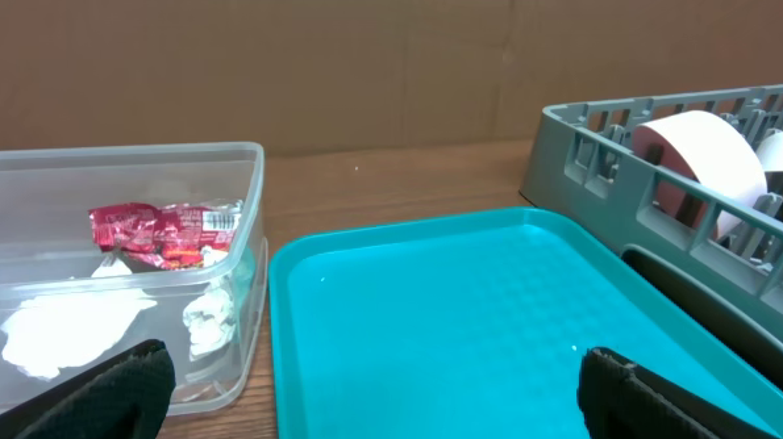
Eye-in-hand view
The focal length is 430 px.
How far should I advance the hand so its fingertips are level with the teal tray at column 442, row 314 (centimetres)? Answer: Still 19.7 centimetres.
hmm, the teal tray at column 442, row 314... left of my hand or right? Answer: For the teal tray at column 442, row 314, it's right.
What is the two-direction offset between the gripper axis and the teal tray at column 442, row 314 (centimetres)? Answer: You'd move 5.2 centimetres to the right and 14.8 centimetres down.
